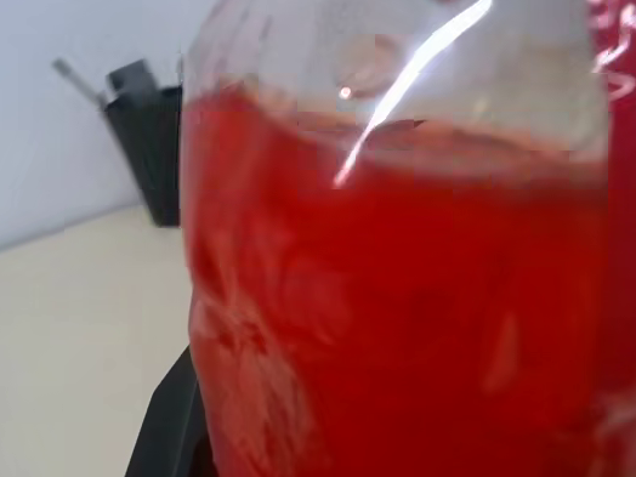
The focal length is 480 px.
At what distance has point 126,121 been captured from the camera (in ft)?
1.42

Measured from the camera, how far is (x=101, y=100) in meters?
0.46

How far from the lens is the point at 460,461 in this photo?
0.07 meters

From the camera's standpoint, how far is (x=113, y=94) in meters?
0.46

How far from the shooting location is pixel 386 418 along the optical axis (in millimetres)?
67

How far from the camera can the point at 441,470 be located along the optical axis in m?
0.07

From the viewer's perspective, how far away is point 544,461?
0.07 metres

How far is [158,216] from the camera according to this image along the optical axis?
475mm

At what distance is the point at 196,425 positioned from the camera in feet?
0.21

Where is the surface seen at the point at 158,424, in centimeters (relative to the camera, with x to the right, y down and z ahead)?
(-2.3, 2.7, 6.7)
